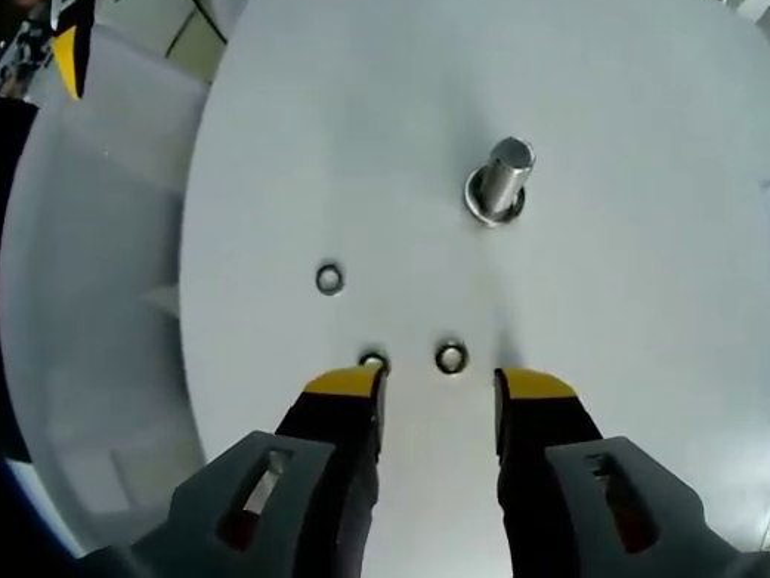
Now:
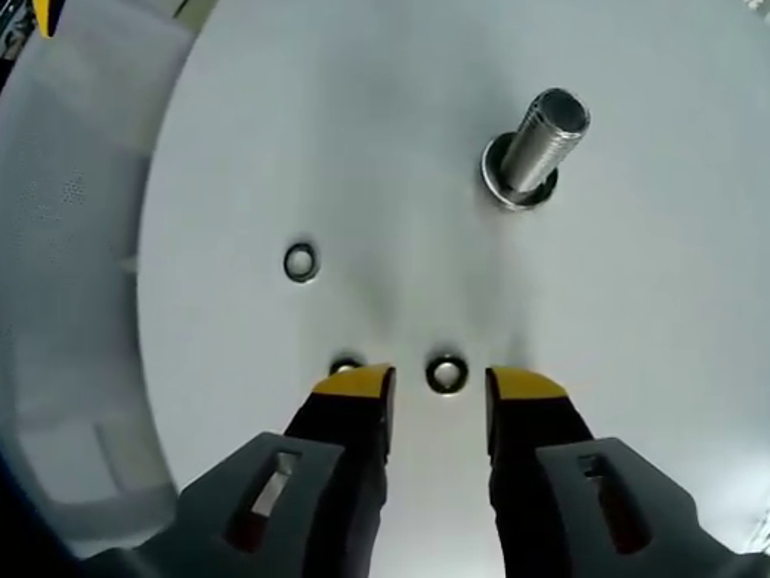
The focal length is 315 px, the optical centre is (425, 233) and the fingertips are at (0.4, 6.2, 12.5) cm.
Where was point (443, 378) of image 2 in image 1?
[448, 362]
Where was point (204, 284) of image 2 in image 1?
[244, 302]
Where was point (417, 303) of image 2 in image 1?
[425, 305]
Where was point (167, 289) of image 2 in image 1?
[208, 308]
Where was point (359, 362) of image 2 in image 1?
[382, 356]
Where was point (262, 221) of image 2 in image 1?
[292, 247]
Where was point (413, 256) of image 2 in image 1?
[418, 268]
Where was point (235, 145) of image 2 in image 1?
[261, 185]
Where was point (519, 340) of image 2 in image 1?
[508, 336]
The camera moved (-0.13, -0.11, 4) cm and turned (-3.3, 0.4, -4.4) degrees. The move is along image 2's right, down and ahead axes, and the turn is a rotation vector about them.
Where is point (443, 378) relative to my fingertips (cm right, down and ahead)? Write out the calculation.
In image 1: (448, 362)
Lens distortion: small
Corrected for the turn = (448, 362) rotated by (3.3, -0.4, 4.4) degrees = (436, 343)
Disparity in y = 343 - 378 = -35 px
Pixels from centre = 343 - 233 = 110 px
Depth = (focal length * move down - pixels from centre * move ahead) / disparity = (315 * (-0.11) - 110 * 4) / (-35) = (-34.65 - 440) / (-35) = -474.65 / (-35) = 13.6 cm
Right of the camera ≈ 0.8 cm
Down from the camera ≈ 6.8 cm
From the fingertips = (right, down, depth) - fingertips = (0.8, 6.8, 13.6) - (0.4, 6.2, 12.5) = (0.4, 0.6, 1.1) cm
Between the fingers? maybe
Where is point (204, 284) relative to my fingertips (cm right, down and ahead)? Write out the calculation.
In image 1: (244, 302)
Lens distortion: too large to triangulate
Depth by eye ≈ 13.8 cm
Right of the camera ≈ -11.9 cm
Down from the camera ≈ 2.8 cm
From the fingertips = (right, down, depth) - fingertips = (-11.9, 2.8, 13.8) - (0.4, 6.2, 12.5) = (-12.3, -3.4, 1.3) cm
Between the fingers? no
